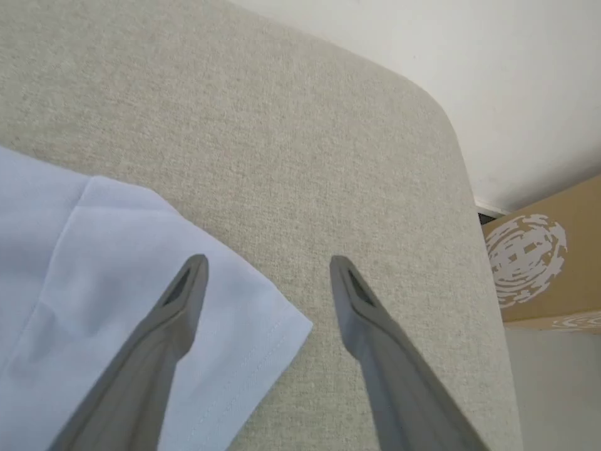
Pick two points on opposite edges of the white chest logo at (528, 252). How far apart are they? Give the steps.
Actual size ≈ 17.2 cm
Opposite edges: (520, 216), (538, 294)
Size in pixels = √((538 − 520)² + (294 − 216)²) = 80 px
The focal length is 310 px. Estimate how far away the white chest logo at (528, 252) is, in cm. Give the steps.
Depth = focal length × actual size ÷ size in pixels = 310 × 17.2 ÷ 80 = 66.7 cm
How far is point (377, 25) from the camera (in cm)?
41.2
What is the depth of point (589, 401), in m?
0.72
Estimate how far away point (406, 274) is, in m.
0.22
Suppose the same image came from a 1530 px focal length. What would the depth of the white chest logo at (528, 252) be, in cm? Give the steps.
Depth = focal length × actual size ÷ size in pixels = 1530 × 17.2 ÷ 80 = 328.9 cm
